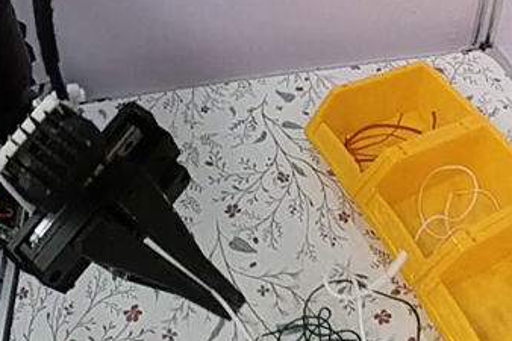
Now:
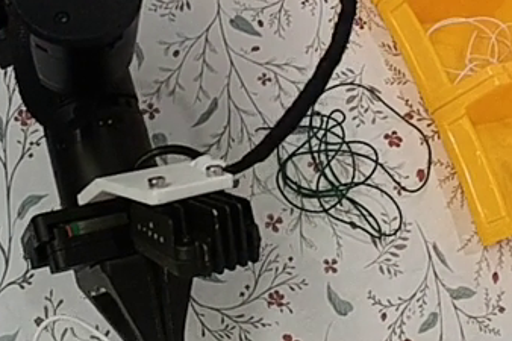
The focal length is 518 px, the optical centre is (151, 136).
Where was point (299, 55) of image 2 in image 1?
[291, 262]
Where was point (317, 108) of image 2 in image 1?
[310, 306]
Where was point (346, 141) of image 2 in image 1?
[336, 331]
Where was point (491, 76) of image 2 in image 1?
[456, 244]
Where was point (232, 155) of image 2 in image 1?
out of view
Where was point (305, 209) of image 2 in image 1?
out of view
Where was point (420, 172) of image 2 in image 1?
[411, 339]
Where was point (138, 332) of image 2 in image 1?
out of view
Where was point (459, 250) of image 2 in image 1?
out of view
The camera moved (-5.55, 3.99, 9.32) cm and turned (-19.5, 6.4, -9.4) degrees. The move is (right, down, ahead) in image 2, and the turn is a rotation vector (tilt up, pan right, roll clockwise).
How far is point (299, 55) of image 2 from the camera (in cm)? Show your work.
In image 1: (291, 262)
Lens distortion: too large to triangulate
Depth ≈ 45.1 cm
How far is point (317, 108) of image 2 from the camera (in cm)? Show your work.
In image 1: (310, 306)
Lens distortion: too large to triangulate
Depth ≈ 42.5 cm
